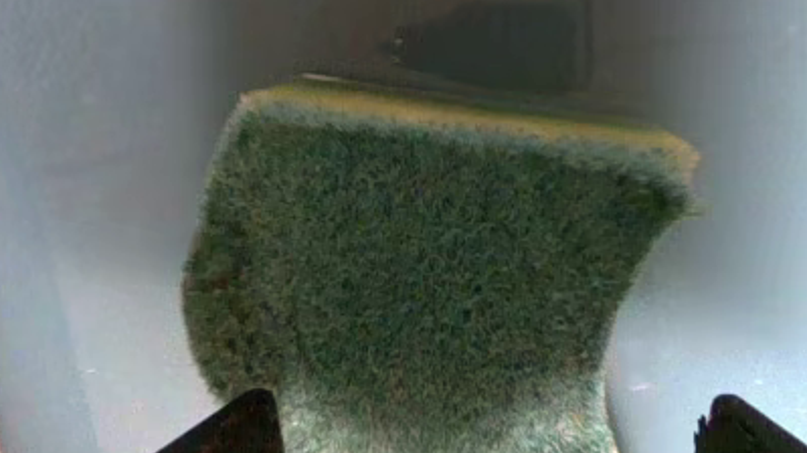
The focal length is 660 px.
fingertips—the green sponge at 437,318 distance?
2.0 centimetres
